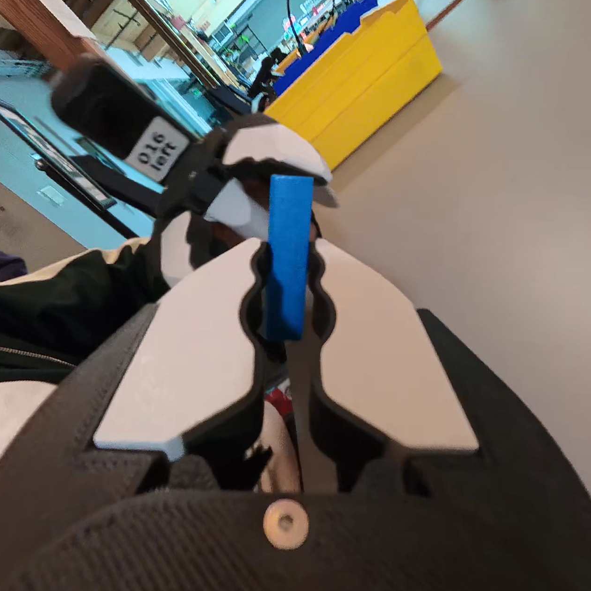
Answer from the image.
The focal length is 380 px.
(1) Pixel (x=109, y=91) and pixel (x=67, y=149): how much farther off is the second one? Answer in cm. Round it.
Solution: 428
(2) If you measured from the camera, would pixel (x=346, y=443) or pixel (x=212, y=201) be closer?
Solution: pixel (x=346, y=443)
(3) What's the range from the camera to pixel (x=496, y=184)? Answer in cm. Round it.
Solution: 26
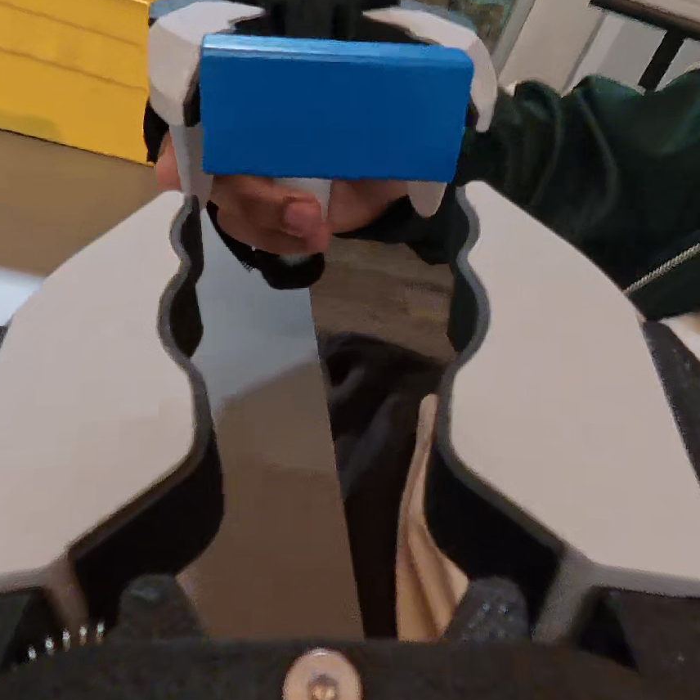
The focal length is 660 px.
(4) Pixel (x=666, y=433) and pixel (x=580, y=267): how much farther off is the second one? Answer in cm. Round it.
Solution: 2
(5) If you measured from the camera, would pixel (x=229, y=488) or pixel (x=64, y=90) be closer?
Solution: pixel (x=229, y=488)
(6) What's the range from the camera to pixel (x=144, y=560)? Answer in cm. Round it.
Solution: 7
